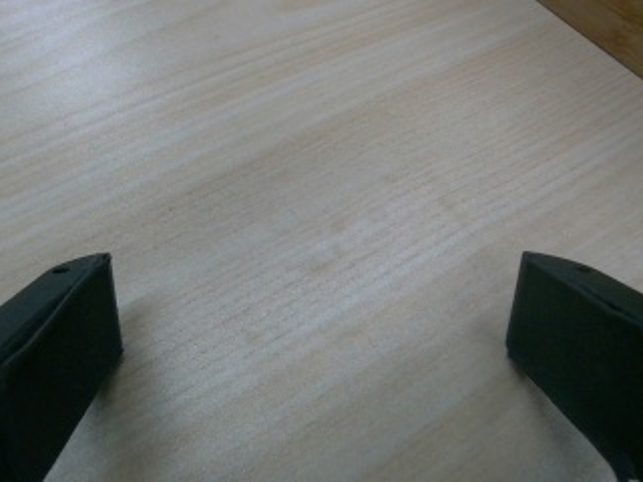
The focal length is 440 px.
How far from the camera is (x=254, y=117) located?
129 mm

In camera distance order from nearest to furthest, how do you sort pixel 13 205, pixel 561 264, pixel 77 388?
pixel 77 388 → pixel 561 264 → pixel 13 205

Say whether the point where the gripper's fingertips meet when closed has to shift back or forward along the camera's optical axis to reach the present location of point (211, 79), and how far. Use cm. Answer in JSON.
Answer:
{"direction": "forward", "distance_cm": 2.1}

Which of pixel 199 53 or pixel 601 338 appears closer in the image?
pixel 601 338

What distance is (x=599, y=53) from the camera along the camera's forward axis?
0.505ft

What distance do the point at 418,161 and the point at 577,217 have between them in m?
0.044

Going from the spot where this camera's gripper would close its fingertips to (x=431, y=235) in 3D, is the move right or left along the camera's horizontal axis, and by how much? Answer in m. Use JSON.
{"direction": "right", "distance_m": 0.029}

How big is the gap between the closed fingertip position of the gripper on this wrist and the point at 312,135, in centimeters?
4.1

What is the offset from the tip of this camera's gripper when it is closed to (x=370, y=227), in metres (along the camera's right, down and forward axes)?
(0.014, -0.011, 0.001)

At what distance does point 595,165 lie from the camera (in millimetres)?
132

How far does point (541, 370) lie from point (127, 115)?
0.123 meters

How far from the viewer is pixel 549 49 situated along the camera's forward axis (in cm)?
15.4

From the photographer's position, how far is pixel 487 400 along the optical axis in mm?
98

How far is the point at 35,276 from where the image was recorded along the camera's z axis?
0.326 ft

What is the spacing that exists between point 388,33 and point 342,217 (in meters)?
0.076

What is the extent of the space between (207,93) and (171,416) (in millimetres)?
93

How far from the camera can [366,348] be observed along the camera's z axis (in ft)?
0.329

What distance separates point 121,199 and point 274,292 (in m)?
0.048

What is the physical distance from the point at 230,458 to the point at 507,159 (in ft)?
0.352

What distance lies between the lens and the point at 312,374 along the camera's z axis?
0.096 meters

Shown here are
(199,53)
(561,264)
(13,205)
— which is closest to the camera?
(561,264)

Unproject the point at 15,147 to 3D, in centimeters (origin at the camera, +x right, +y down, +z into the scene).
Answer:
(-8.7, -2.7, 11.6)

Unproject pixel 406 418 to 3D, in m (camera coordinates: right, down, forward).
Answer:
(0.018, 0.038, 0.094)

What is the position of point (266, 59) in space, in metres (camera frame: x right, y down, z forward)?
(-0.018, -0.059, 0.141)

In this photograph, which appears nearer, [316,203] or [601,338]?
[601,338]

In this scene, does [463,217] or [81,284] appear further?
[463,217]

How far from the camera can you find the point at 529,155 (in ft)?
0.431
